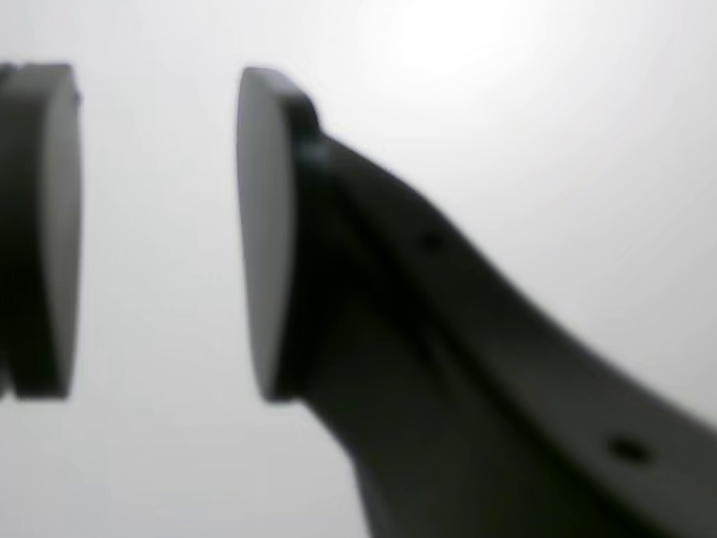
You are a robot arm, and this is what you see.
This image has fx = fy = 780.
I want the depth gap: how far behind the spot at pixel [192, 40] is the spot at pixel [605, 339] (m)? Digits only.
0.071

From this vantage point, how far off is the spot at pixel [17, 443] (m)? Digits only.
0.233

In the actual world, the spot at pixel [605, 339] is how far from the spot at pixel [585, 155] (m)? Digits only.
0.072

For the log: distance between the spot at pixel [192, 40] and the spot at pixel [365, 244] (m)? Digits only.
0.206

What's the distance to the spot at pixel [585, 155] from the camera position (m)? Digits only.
0.338

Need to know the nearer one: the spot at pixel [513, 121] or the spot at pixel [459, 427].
spot at pixel [459, 427]

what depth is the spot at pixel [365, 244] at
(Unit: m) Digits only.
0.083

